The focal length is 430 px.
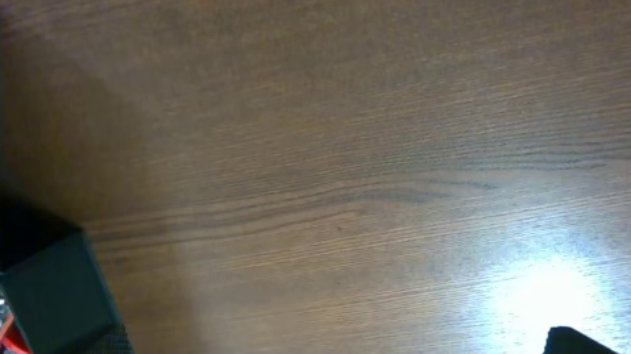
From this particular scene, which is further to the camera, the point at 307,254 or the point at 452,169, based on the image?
the point at 307,254

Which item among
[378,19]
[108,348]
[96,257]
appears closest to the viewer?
[108,348]

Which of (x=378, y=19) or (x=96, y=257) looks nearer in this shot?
(x=378, y=19)

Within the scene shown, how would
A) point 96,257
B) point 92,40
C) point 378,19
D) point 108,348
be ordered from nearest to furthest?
point 108,348 < point 378,19 < point 92,40 < point 96,257

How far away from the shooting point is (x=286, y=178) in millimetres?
316

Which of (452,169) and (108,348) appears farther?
(452,169)

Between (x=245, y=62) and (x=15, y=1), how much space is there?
6.37 inches

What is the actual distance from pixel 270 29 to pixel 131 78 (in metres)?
0.105

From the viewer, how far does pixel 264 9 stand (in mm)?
289

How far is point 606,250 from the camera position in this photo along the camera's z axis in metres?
0.307

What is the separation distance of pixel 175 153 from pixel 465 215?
0.218m

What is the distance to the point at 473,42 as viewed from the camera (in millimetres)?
281

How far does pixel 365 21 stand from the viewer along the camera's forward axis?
285 millimetres

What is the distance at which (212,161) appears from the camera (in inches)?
12.53

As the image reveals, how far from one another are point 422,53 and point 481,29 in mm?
41

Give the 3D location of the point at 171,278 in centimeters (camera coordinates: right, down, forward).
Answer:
(-11.5, 8.2, 34.6)

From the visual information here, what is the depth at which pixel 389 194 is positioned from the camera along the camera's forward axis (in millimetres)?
312

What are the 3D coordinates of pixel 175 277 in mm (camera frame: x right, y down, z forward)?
(-111, 80, 345)

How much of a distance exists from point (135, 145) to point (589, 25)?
32.4cm

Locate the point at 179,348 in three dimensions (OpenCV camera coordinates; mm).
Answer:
(-115, 145, 362)

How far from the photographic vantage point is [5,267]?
0.275 meters

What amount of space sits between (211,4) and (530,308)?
325 mm

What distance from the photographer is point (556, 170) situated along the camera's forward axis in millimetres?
296
